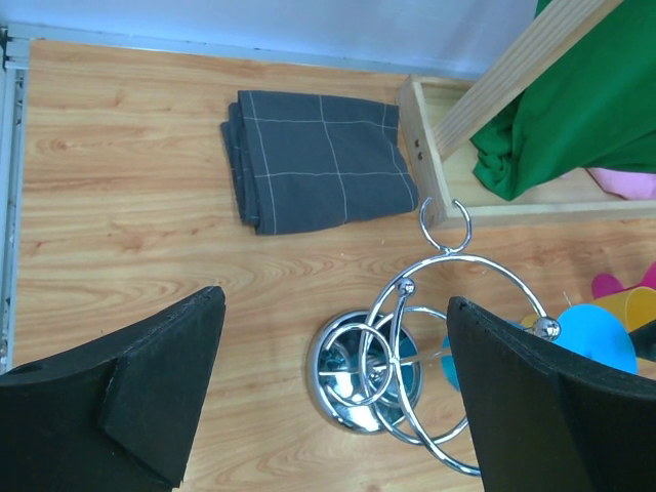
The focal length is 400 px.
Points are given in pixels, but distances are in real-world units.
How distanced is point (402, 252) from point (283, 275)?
0.566 feet

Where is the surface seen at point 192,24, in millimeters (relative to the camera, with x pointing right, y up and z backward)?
(-198, 314, -552)

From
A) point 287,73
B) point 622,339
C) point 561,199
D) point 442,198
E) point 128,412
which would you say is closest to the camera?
point 128,412

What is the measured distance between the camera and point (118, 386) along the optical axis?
79mm

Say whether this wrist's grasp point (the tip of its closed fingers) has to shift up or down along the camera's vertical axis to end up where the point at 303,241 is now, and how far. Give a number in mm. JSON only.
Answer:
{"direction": "up", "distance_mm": 29}

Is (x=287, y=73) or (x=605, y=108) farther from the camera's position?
(x=287, y=73)

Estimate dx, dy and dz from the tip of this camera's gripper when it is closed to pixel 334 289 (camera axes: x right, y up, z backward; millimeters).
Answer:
(1, -32, -361)

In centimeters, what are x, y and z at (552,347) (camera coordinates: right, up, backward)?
(5.2, -2.3, -9.4)

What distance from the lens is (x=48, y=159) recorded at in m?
0.452

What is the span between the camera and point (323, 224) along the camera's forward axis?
0.515 meters

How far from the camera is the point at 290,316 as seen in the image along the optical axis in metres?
0.481

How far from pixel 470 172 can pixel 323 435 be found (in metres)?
0.449

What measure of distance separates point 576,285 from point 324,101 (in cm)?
49.2

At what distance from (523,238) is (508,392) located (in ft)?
1.990

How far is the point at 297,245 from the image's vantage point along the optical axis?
51.4 centimetres

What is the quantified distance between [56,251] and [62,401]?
0.442 m

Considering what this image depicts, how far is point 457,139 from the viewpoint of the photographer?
535mm

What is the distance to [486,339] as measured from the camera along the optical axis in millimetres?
109

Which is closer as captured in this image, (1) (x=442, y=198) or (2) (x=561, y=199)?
(1) (x=442, y=198)

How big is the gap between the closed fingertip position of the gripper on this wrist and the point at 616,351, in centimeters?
27.8

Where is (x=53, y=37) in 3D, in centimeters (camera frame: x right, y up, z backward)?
(-36.2, 27.4, -51.0)

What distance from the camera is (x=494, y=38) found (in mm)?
682

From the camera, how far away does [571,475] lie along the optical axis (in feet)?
0.231

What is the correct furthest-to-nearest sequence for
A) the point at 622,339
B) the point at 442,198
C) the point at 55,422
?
the point at 442,198, the point at 622,339, the point at 55,422

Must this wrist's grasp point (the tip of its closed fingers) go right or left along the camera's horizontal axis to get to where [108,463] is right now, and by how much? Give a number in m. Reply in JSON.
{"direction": "left", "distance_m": 0.043}

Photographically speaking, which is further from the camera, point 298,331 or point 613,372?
point 298,331

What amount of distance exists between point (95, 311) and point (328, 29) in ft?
1.646
